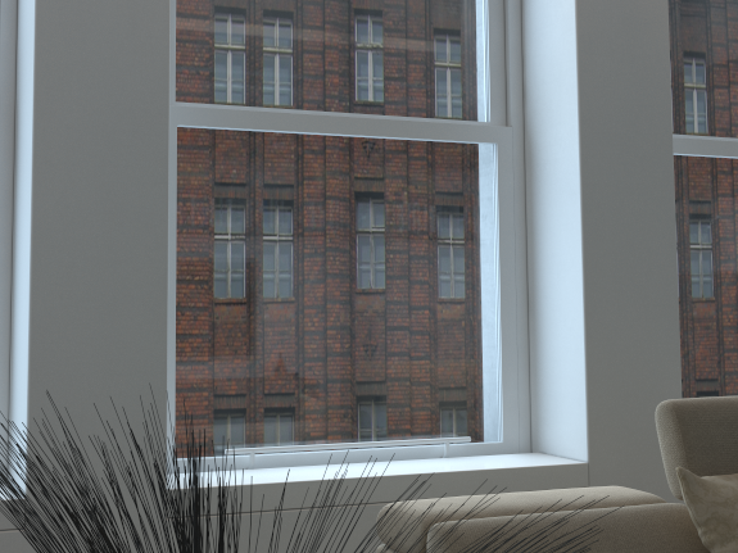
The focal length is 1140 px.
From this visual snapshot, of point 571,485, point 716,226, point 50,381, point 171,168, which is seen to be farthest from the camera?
point 716,226

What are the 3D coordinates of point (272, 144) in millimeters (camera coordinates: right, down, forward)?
(-323, -443, 3787)

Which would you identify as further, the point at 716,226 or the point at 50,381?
the point at 716,226

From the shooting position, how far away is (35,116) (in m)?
3.11

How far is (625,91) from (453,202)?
2.32ft

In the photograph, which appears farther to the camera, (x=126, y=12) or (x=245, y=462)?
(x=245, y=462)

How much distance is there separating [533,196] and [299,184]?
90 centimetres

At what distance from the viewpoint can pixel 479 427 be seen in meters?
4.11

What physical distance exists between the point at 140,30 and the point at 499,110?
1.50 metres

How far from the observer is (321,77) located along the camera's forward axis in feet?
12.8

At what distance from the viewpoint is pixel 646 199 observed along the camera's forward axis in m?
4.03

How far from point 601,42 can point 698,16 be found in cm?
89

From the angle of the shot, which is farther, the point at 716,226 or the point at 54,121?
the point at 716,226

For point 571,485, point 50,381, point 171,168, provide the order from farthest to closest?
point 571,485 → point 171,168 → point 50,381

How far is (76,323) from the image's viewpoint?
3.15m

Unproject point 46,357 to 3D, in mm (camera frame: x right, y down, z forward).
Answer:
(-892, 225, 3117)

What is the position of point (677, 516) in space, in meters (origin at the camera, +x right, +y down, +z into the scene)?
(0.77, 0.60, 3.01)

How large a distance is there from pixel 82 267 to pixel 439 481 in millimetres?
1313

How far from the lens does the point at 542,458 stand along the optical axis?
399 centimetres

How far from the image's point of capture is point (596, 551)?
2843 millimetres

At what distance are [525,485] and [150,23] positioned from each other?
1889mm

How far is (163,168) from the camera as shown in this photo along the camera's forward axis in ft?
10.7

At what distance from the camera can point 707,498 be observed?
115 inches
